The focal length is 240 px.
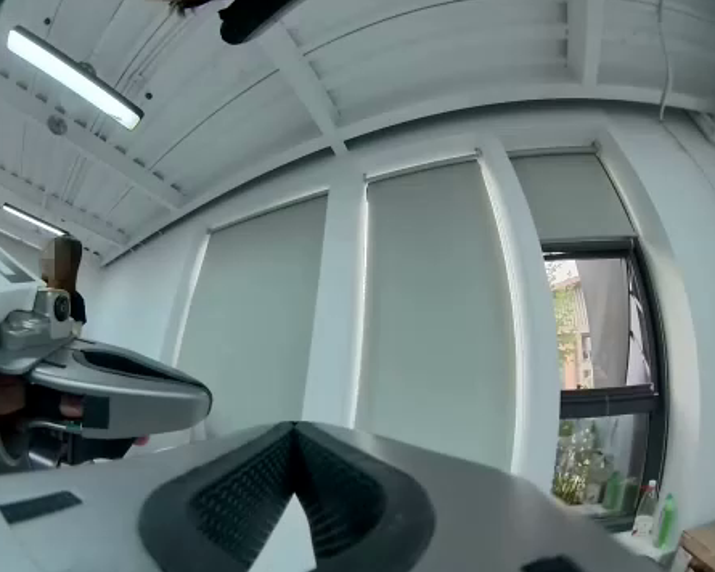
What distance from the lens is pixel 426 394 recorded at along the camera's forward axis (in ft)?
3.596

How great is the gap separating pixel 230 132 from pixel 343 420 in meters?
2.083

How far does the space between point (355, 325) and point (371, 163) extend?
1.088 meters

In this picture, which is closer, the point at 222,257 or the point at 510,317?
the point at 510,317

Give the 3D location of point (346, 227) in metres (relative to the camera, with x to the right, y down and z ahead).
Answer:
(-0.059, -0.343, 1.416)

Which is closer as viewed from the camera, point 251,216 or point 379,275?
point 379,275

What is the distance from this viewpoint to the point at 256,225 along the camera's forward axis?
1.938 m

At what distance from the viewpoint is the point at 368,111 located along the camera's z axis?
1.411m

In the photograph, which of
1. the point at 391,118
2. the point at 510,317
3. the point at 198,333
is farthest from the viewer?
the point at 198,333

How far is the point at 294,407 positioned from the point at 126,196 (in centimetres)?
291.2

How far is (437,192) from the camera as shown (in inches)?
57.85

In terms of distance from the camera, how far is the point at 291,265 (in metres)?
1.641

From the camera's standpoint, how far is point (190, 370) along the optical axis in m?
1.619

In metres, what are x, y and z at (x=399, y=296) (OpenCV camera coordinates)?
(0.224, 0.055, 1.322)

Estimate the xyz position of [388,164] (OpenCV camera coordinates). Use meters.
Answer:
(0.228, -0.815, 1.593)

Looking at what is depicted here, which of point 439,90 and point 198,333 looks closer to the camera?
point 439,90

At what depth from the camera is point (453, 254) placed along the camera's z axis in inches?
51.22

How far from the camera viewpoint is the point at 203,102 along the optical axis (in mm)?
1256

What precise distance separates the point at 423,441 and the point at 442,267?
0.853 metres

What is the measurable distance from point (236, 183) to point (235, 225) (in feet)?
1.338

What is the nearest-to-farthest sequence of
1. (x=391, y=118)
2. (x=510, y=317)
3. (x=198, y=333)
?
1. (x=510, y=317)
2. (x=391, y=118)
3. (x=198, y=333)

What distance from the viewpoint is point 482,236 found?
1.277 m

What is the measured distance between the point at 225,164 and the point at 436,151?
5.515 ft
